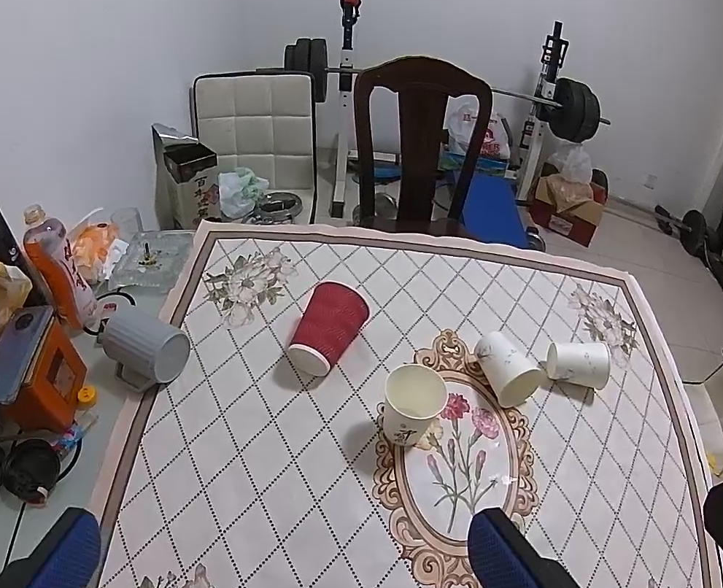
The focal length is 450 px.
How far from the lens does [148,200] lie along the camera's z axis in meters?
1.101

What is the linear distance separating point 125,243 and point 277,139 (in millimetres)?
811

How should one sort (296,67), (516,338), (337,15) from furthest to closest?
(337,15) > (296,67) > (516,338)

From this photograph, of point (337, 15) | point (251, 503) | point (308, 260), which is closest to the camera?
point (251, 503)

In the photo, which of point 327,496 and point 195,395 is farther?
point 195,395

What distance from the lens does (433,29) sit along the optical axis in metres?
1.966

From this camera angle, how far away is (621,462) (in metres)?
0.524

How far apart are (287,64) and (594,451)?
1.830 m

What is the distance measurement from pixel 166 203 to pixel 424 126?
31.03 inches

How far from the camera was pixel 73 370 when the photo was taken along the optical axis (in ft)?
1.678

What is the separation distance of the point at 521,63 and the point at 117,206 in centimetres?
209.7

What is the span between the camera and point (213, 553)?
39.5 cm

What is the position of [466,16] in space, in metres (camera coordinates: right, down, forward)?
(0.582, -1.410, 1.905)

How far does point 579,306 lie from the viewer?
74.6cm

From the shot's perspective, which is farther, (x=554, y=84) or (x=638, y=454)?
(x=554, y=84)

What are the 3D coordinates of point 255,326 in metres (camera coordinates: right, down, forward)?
(-0.153, 0.046, 0.636)

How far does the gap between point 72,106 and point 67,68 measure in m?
0.084

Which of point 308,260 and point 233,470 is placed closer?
point 233,470

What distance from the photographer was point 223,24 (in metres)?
1.536

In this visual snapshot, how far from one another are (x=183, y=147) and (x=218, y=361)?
794 millimetres

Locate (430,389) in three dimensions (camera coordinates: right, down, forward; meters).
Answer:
(0.078, 0.104, 0.488)

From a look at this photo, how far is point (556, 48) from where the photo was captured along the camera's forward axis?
5.783 feet

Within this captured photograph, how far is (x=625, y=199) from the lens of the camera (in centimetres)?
257.3
